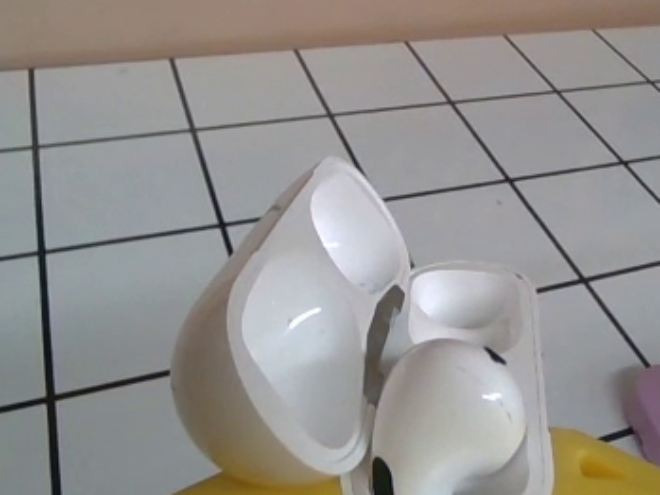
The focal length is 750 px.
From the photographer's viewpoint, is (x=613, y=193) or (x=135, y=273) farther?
(x=613, y=193)

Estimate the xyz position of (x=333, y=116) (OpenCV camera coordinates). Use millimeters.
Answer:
(3, -98, 556)

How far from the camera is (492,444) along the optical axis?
0.07 m

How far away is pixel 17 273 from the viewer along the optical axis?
1.398 feet

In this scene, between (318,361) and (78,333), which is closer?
(318,361)

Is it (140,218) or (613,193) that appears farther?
(613,193)

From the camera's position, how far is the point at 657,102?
60.7 cm

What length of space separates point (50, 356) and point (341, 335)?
0.34 meters

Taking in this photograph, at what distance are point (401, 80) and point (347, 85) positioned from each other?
0.05 metres

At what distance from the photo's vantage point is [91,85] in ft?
1.84

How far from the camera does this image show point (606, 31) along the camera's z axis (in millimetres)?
700

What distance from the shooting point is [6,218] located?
0.46m

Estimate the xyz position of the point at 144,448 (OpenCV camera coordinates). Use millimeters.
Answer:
(-82, 90, 354)

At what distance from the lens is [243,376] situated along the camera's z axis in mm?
67

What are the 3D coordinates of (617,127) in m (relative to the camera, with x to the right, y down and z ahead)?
(0.231, -0.096, 0.575)

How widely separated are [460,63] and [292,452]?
0.60 meters

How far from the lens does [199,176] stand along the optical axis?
49.4cm

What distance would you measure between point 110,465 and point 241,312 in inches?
11.91

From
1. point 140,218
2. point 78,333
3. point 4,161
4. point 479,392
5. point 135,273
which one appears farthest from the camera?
point 4,161

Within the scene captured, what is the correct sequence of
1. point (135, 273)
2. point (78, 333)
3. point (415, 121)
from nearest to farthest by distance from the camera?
point (78, 333)
point (135, 273)
point (415, 121)

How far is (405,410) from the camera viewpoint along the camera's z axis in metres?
0.07

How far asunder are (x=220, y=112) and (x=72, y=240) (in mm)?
154

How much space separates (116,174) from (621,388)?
33.0 centimetres
